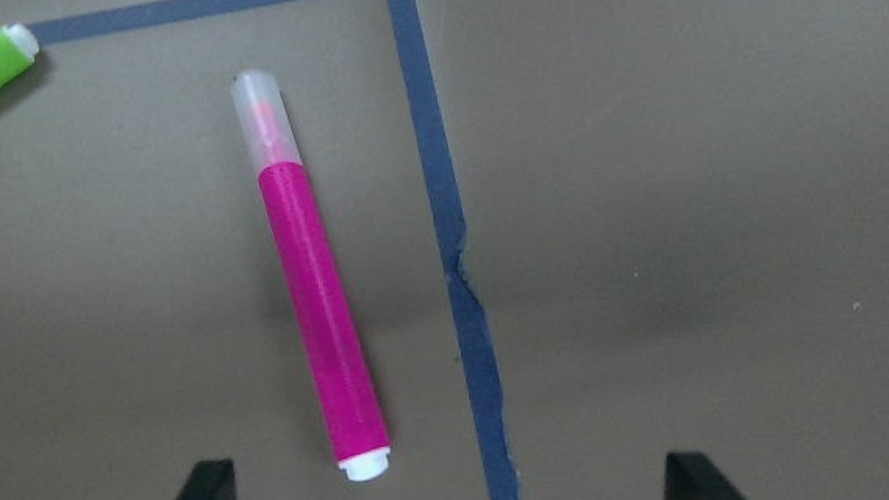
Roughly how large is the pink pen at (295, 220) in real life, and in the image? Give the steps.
True size ~ 13.8 cm
Edges: (251, 70), (371, 479)
Apparent size = sqrt((371 - 251)**2 + (479 - 70)**2) = 426 px
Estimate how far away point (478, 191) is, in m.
0.231
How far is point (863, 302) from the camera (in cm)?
21.1
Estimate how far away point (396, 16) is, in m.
0.256
